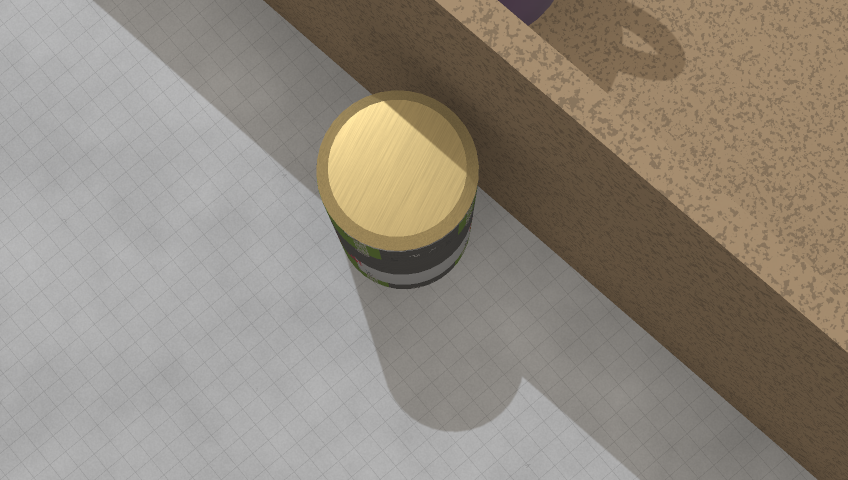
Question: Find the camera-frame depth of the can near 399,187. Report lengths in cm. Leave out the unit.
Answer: 52.6

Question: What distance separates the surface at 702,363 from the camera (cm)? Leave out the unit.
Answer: 61.7

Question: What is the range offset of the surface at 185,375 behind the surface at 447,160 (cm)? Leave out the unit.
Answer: 12.5

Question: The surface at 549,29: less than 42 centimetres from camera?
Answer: No

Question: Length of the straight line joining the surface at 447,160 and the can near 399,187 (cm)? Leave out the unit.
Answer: 1.8

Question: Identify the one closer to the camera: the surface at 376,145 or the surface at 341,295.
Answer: surface at 376,145

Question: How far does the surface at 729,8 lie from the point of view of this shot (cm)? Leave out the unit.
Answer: 66.7

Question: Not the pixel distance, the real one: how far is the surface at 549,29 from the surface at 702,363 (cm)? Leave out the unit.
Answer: 15.2

